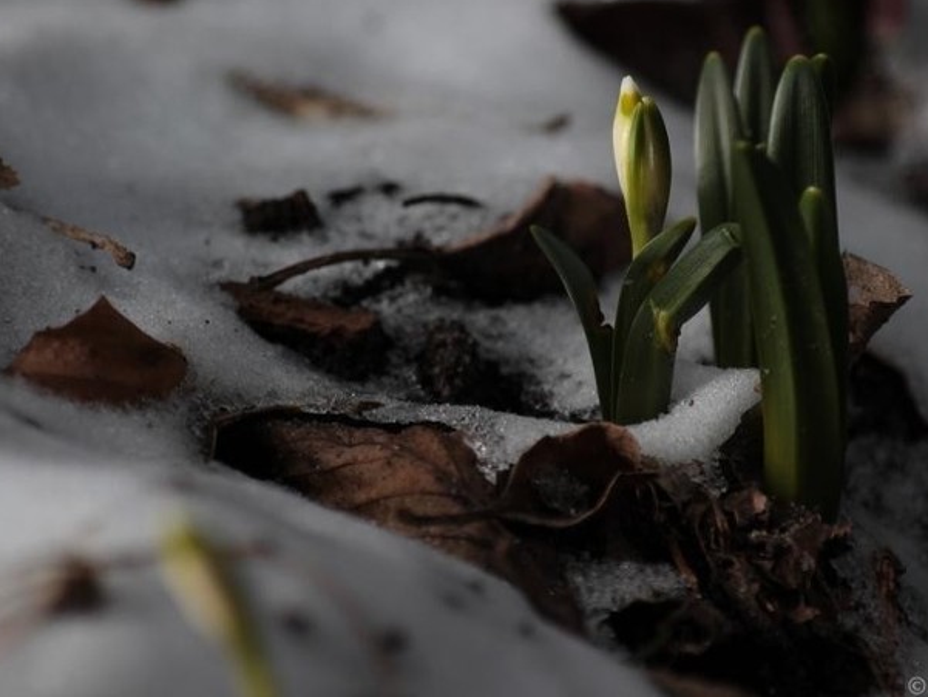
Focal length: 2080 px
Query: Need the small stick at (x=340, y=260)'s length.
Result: 3.5 cm
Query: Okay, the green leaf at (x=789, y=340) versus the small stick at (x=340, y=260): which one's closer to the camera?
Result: the green leaf
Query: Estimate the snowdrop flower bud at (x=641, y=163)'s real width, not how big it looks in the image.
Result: 1.0 cm
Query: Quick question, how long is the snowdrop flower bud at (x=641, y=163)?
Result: 3.0 cm
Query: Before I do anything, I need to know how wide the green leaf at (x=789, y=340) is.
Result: 1.2 cm
